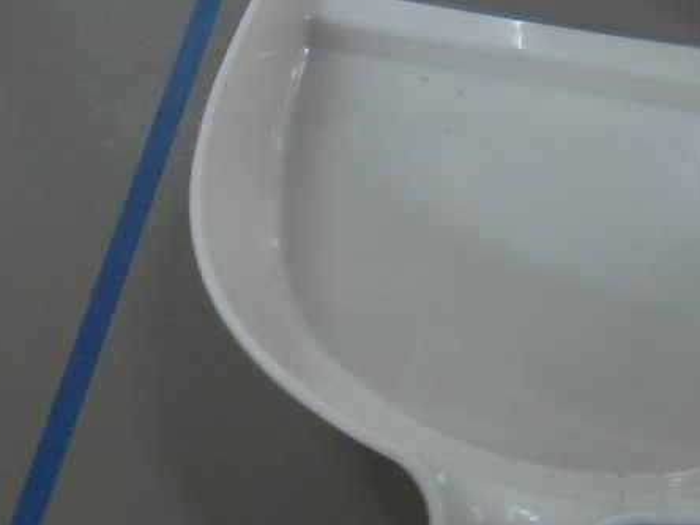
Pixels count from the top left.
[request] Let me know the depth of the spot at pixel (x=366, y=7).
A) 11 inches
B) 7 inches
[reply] A
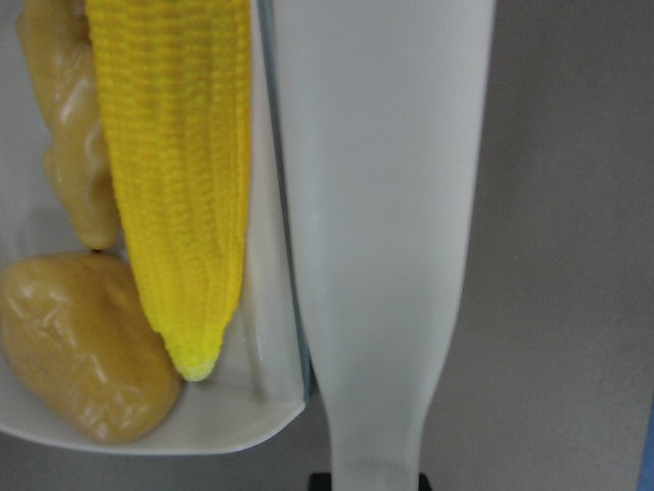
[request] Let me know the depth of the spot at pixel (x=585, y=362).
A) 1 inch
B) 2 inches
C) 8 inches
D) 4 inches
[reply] C
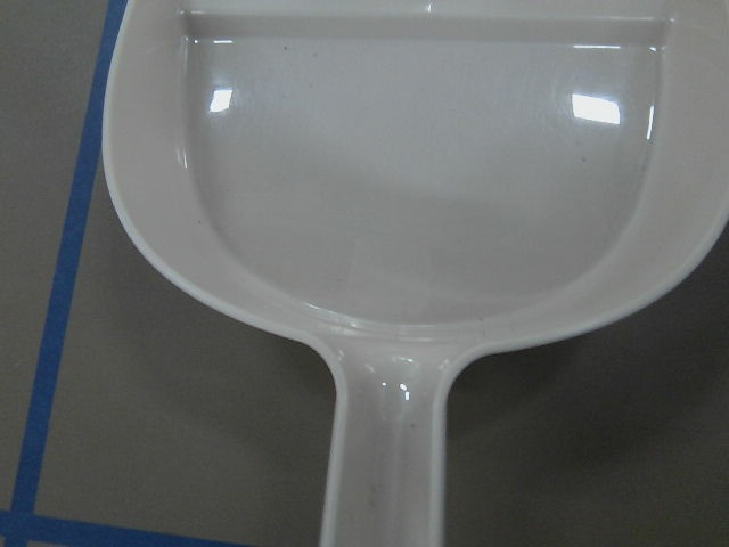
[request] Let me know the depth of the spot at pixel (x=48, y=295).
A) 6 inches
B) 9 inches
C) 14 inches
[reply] B
